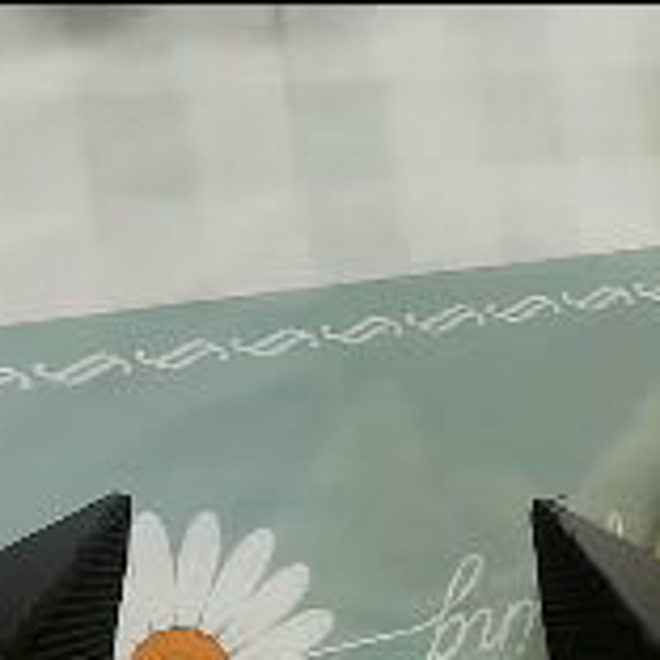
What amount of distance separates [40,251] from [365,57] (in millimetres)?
151

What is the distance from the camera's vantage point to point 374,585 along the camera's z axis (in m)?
0.38

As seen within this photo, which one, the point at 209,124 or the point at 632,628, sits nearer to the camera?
the point at 632,628

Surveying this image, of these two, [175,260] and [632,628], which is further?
[175,260]

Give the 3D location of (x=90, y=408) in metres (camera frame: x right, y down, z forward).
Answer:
(-0.085, 0.028, 0.362)

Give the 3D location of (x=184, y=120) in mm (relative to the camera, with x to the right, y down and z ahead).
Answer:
(-55, -79, 387)

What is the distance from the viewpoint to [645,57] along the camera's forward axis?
0.45 m

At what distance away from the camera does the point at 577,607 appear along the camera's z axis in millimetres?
104

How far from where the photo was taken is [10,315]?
0.36m

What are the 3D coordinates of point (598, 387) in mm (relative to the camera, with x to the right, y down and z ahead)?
(113, 24, 427)

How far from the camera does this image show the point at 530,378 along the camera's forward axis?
16.42 inches

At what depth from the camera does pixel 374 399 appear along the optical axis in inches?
15.55

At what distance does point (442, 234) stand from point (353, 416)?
0.08 meters

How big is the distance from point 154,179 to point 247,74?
5.7 centimetres

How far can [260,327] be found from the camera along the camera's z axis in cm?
38.5

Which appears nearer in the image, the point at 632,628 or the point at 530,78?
the point at 632,628

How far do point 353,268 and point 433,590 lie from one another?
0.425 ft

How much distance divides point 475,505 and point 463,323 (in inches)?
2.89

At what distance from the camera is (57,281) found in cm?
36.5

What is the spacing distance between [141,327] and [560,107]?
0.20 metres

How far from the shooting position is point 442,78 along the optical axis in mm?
422
